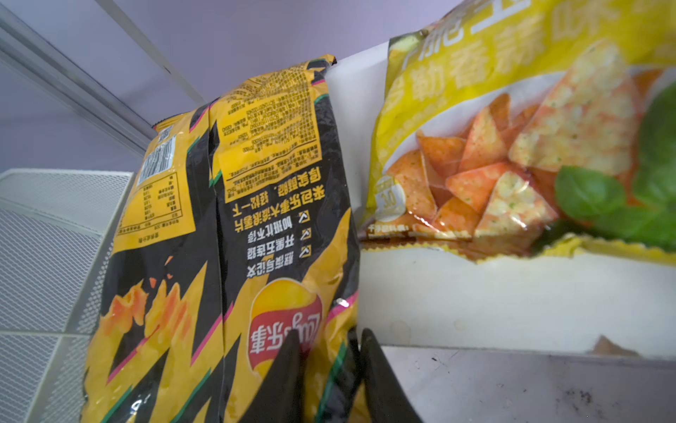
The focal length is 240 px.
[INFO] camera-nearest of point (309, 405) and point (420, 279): Point (309, 405)
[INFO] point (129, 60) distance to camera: 0.289 m
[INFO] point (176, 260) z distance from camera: 0.140 m
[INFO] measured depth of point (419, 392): 0.214 m
